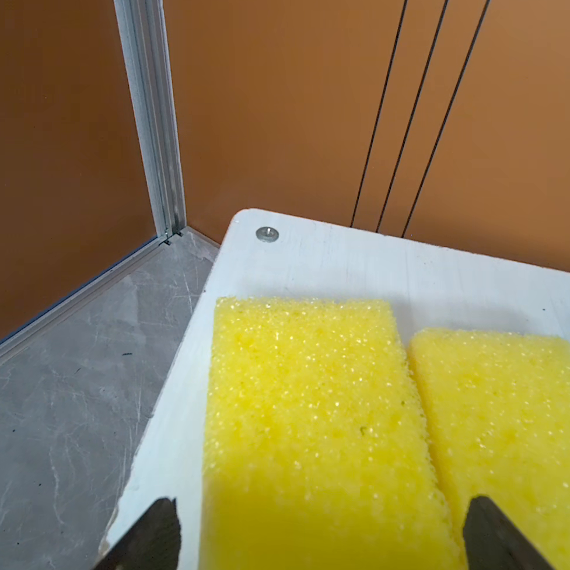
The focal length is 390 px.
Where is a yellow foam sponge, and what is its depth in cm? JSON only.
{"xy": [331, 567], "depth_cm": 9.4}
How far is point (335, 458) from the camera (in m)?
0.11
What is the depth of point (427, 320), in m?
0.18
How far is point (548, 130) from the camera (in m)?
0.37
